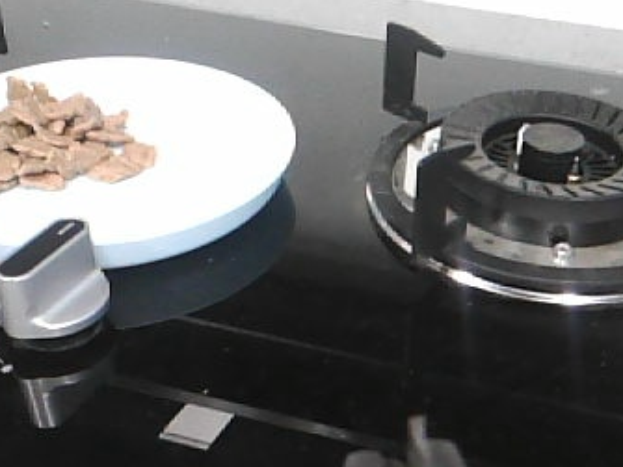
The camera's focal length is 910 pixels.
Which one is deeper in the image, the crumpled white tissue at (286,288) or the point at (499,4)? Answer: Not visible.
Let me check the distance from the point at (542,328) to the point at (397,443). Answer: 9.0 centimetres.
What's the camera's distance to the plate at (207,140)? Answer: 48.8 centimetres.
